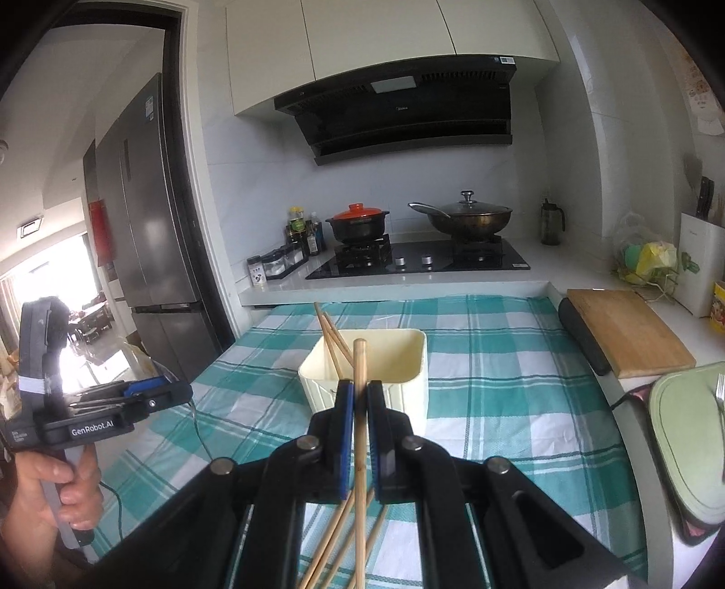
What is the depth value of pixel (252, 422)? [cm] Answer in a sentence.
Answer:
Relative to the camera, pixel (252, 422) sits at a depth of 44.7 cm.
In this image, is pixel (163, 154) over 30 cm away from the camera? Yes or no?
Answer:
yes
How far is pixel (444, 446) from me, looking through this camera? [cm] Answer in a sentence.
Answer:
Looking through the camera, pixel (444, 446) is about 34.4 cm away.
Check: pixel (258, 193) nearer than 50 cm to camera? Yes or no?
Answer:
no
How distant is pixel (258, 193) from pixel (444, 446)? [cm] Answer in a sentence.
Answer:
The distance of pixel (444, 446) from pixel (258, 193) is about 114.0 cm.
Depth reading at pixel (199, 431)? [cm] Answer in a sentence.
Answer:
The distance between the camera and pixel (199, 431) comes out to 43.1 cm.
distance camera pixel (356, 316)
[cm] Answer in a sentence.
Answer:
Pixel (356, 316) has a depth from the camera of 76.0 cm.
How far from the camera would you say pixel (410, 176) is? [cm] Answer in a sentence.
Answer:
The range from the camera to pixel (410, 176) is 114.4 cm.
